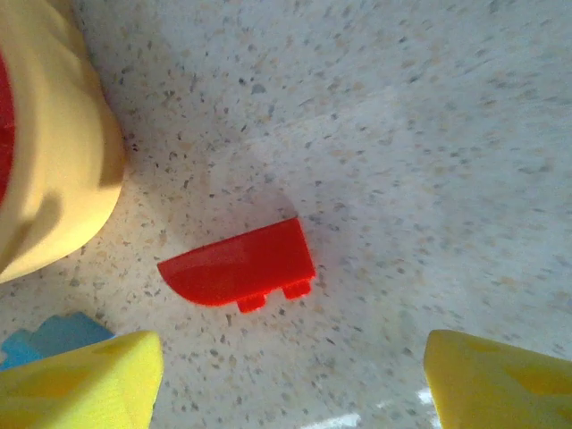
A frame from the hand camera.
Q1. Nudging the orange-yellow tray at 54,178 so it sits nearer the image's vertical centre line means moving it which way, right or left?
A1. right

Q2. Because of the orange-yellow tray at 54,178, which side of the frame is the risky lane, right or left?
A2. left

